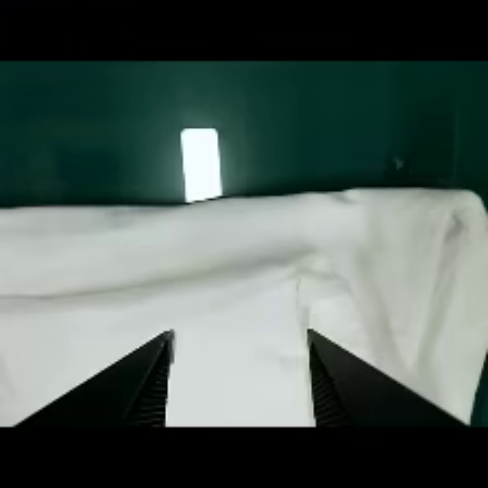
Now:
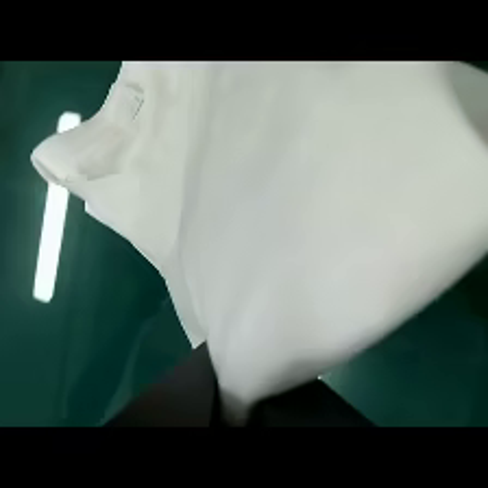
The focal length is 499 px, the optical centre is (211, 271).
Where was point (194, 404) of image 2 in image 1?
on the gripper
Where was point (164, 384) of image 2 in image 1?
on the gripper
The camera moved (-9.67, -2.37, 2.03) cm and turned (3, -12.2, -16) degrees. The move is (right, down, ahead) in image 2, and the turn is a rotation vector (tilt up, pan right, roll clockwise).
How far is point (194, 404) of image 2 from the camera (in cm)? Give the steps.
Match in image 1: it moves with the camera, so can't triangulate
Depth ~ 11.6 cm
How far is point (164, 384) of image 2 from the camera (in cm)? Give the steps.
Match in image 1: it moves with the camera, so can't triangulate
Depth ~ 12.3 cm
